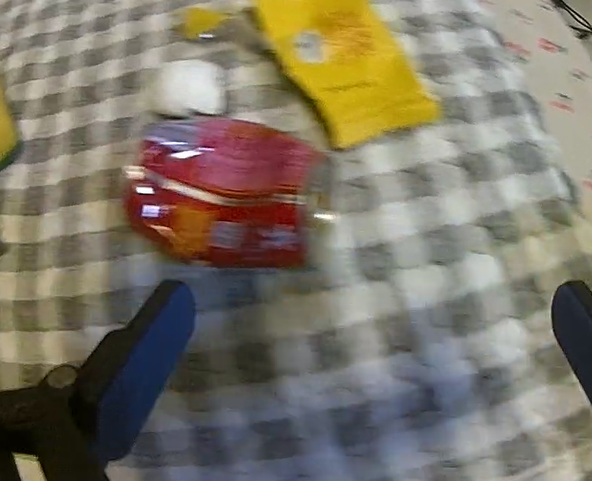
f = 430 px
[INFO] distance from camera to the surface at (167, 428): 17 cm
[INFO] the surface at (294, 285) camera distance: 18 cm
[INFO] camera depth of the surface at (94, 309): 19 cm
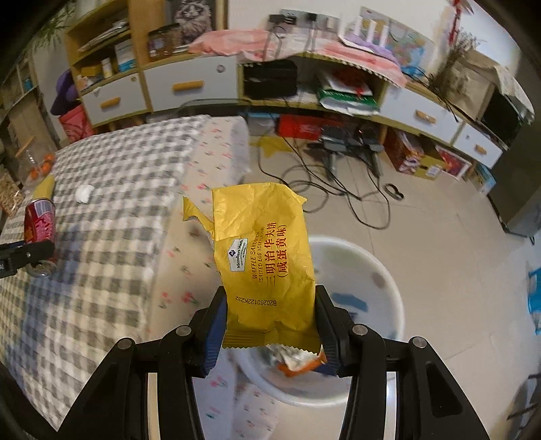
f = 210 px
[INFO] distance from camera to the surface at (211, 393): 14 cm
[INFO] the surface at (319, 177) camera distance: 72 cm
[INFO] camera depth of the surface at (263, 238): 12 cm
